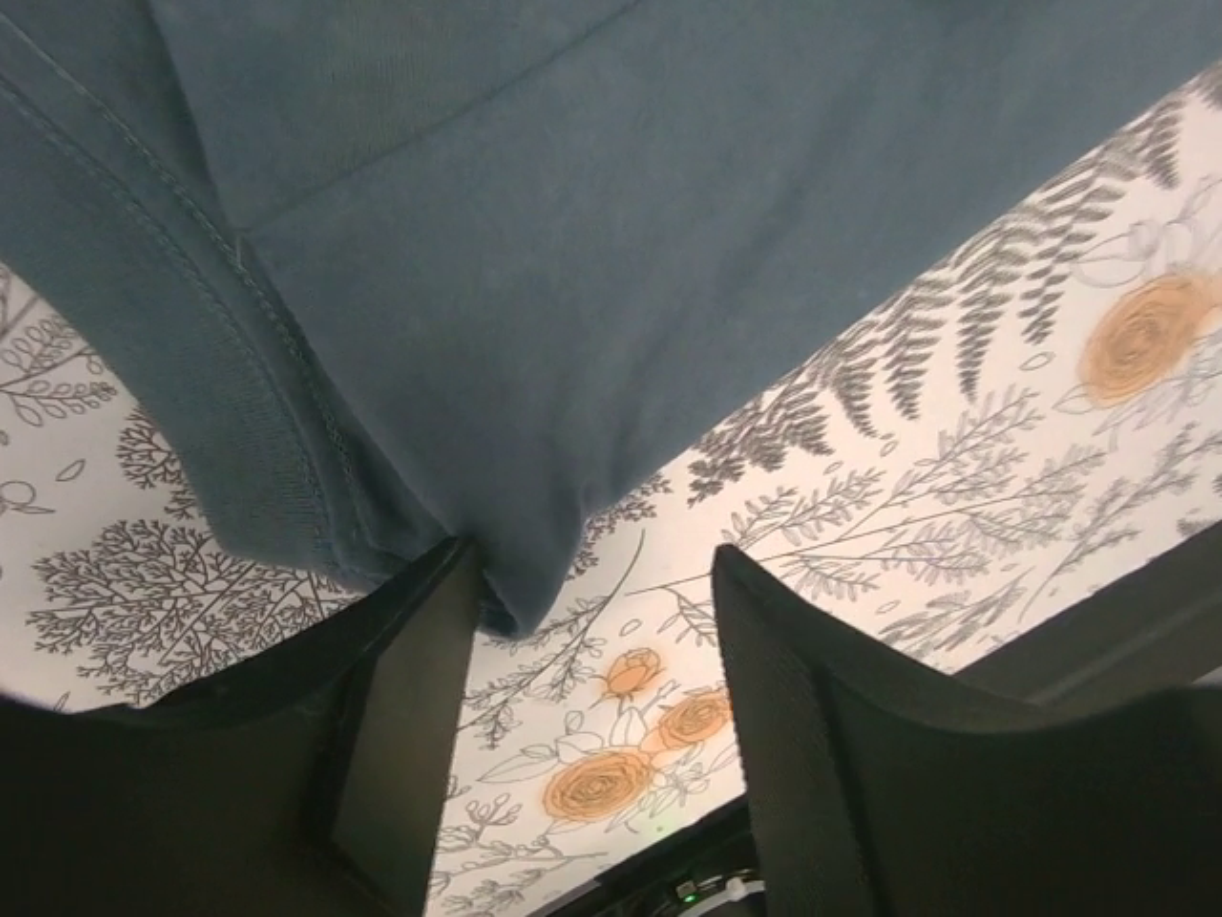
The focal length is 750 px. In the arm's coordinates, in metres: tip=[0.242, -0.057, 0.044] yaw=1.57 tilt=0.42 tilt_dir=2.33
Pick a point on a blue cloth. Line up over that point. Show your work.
Blue cloth: pixel (430, 268)
Where the gripper would land: (563, 502)
Offset right in the picture ~ -0.022 m
Offset up in the picture ~ 0.053 m
Picture right, in the arm's axes = (cos(yaw), sin(yaw)) = (cos(1.57), sin(1.57)) = (0.001, 1.000)
Picture up, in the arm's axes = (-sin(yaw), cos(yaw)) = (-1.000, 0.001)
Move = offset right * picture right + offset up * picture up = -0.022 * (0.001, 1.000) + 0.053 * (-1.000, 0.001) = (-0.053, -0.022) m
New position = tip + move = (0.242, -0.057) + (-0.053, -0.022) = (0.189, -0.079) m
Distance to move = sqrt((-0.053)**2 + (-0.022)**2) = 0.057 m
Already lined up (within 0.02 m)? 0.057 >= 0.02, so no
